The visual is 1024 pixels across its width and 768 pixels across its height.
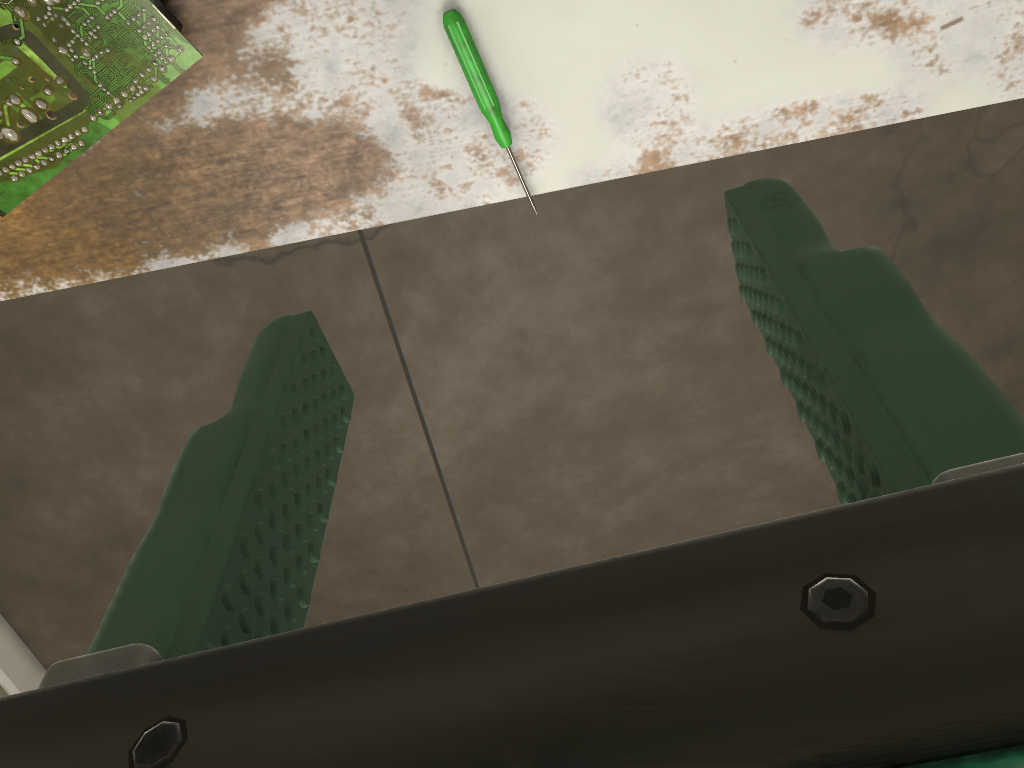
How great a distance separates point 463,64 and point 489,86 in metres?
0.020

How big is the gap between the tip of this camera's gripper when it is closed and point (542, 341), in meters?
1.376

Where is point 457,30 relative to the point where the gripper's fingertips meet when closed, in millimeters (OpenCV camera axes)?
(-34, -188, 346)

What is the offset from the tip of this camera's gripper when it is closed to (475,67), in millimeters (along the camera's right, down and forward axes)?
(-24, -171, 358)

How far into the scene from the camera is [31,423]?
161.0cm

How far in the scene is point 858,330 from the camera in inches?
3.94

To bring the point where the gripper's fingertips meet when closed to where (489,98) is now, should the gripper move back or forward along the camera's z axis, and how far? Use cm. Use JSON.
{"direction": "forward", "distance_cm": 36.8}

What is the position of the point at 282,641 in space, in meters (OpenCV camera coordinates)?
(-0.019, 0.021, 0.070)

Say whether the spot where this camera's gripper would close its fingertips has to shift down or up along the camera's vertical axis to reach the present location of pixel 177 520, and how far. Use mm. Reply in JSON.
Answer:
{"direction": "down", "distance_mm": 32}

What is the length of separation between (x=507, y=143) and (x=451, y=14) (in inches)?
3.20

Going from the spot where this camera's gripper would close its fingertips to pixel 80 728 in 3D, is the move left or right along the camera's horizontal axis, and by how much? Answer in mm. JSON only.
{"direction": "left", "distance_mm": 37}

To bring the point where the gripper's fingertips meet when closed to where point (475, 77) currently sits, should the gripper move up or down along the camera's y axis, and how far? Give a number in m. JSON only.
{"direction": "up", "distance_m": 0.166}

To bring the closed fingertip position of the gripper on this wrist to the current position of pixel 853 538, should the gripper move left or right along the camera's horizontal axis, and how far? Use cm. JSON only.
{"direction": "right", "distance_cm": 2.2}

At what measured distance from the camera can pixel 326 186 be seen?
562mm

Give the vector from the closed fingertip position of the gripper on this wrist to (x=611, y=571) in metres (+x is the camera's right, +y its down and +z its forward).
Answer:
(0.005, 0.029, -0.086)

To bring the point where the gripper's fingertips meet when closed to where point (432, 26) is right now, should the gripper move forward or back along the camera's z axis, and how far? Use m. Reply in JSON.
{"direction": "forward", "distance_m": 0.355}

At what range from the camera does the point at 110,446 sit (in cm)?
164.3

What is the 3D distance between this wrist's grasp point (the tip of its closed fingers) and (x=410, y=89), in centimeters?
41.5

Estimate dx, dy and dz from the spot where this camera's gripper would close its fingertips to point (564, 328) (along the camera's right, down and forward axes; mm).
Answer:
(89, -82, 1359)
